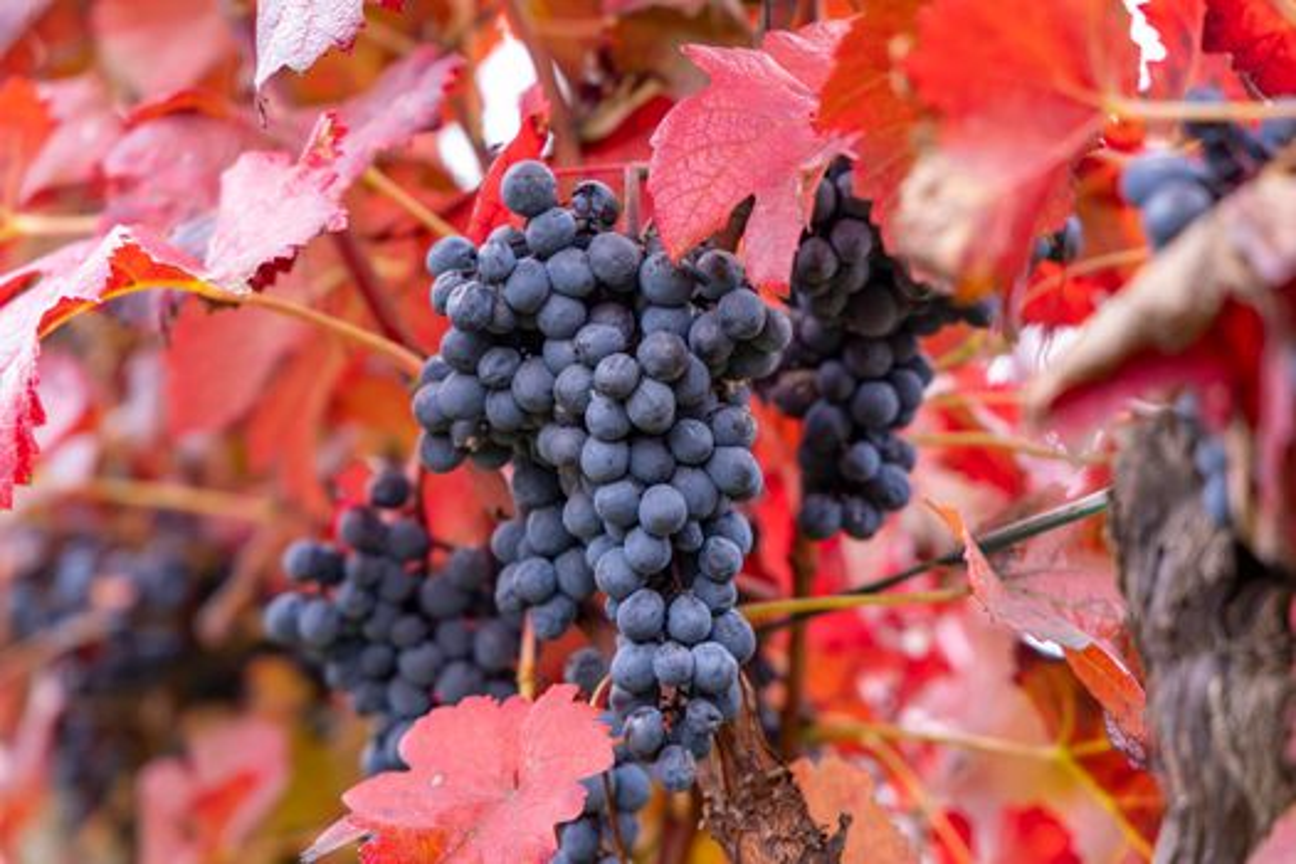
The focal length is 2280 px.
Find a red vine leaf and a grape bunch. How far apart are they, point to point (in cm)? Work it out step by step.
Red vine leaf: at (744, 151), depth ~ 59.6 cm
Grape bunch: at (610, 443), depth ~ 57.6 cm
Gap across the image ~ 8.4 cm
Depth gap = 59.6 - 57.6 = 2.0 cm
Distance = sqrt(gap across the image**2 + depth gap**2) = sqrt(8.4**2 + 2.0**2) = 8.6 cm
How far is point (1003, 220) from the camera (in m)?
0.459
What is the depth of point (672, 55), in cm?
74.4
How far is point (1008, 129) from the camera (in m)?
0.477
